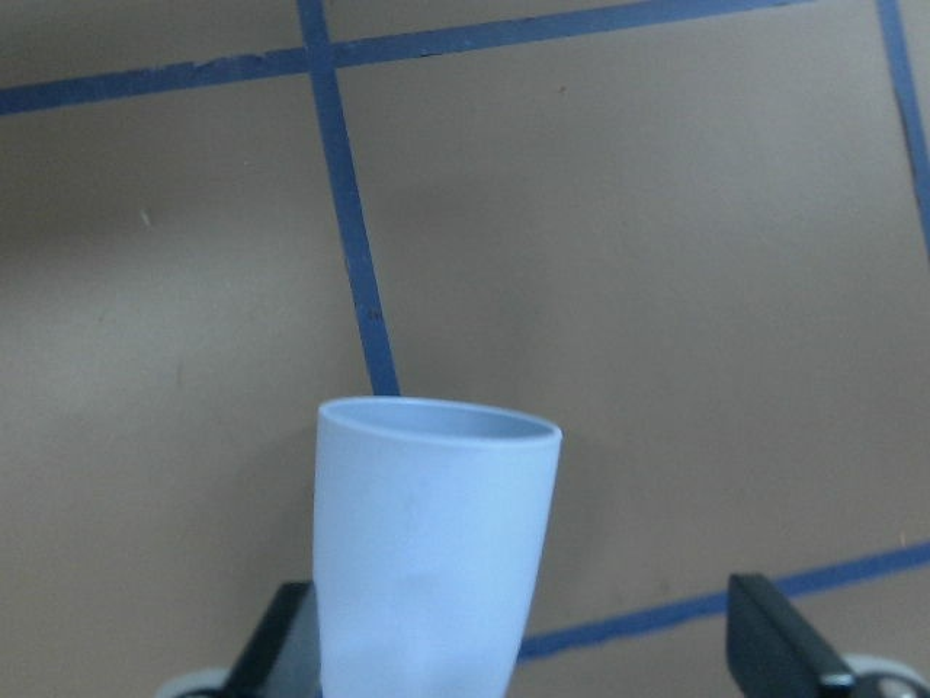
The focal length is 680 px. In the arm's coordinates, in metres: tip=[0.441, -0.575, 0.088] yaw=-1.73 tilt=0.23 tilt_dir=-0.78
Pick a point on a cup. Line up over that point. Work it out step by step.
Cup: pixel (433, 490)
Going straight down, the gripper lands at: (497, 566)
Error right in the picture ~ -0.018 m
Error up in the picture ~ 0.022 m
Picture right, in the arm's axes = (cos(yaw), sin(yaw)) = (cos(-1.73), sin(-1.73)) = (-0.159, -0.987)
Picture up, in the arm's axes = (-sin(yaw), cos(yaw)) = (0.987, -0.159)
Move = error right * picture right + error up * picture up = -0.018 * (-0.159, -0.987) + 0.022 * (0.987, -0.159) = (0.025, 0.014) m
Goal = tip + move = (0.441, -0.575) + (0.025, 0.014) = (0.466, -0.561) m
Distance to move = sqrt(0.025**2 + 0.014**2) = 0.029 m
Lined up to begin with (within 0.02 m)? 0.029 >= 0.02, so no
